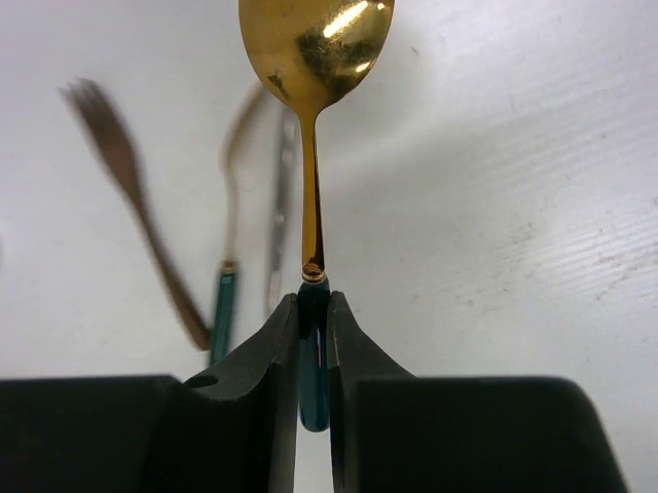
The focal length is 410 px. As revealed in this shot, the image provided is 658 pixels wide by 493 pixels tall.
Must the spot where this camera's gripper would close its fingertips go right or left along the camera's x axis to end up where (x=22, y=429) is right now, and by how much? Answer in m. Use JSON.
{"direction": "left", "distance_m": 0.019}

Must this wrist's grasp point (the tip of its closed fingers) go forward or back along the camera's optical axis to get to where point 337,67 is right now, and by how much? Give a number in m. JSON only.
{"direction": "back", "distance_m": 0.024}

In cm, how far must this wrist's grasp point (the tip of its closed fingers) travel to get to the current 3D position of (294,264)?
7.9

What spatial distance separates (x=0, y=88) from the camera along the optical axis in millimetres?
236

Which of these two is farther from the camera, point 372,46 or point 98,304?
point 98,304

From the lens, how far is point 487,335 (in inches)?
8.36

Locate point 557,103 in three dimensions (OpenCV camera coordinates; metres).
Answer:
(0.096, -0.062, 0.171)

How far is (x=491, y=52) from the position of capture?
6.72 inches

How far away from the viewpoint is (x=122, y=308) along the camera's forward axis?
268 mm

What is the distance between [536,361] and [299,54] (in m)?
0.19

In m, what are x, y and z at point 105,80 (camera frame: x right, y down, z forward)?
(-0.122, -0.092, 0.218)

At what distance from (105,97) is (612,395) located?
313 mm

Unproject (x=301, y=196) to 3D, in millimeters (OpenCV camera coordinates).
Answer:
(-15, -27, 212)

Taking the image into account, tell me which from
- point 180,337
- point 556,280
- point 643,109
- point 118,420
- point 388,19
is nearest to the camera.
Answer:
point 118,420

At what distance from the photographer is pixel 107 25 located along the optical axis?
0.21 m

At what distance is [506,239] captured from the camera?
19.4cm

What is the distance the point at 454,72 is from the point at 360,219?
8.0 centimetres

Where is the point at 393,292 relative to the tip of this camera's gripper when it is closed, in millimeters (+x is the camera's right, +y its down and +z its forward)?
(38, 4, 68)

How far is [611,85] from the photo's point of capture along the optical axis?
0.16m

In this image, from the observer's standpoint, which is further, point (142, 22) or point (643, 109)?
point (142, 22)

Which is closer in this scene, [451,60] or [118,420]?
[118,420]

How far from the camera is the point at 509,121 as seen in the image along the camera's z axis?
0.18 meters

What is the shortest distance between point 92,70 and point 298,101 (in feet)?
0.51

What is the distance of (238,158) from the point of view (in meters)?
0.21

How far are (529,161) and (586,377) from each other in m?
0.12

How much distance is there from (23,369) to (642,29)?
1.422ft

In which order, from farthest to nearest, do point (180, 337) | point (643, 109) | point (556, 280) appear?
1. point (180, 337)
2. point (556, 280)
3. point (643, 109)
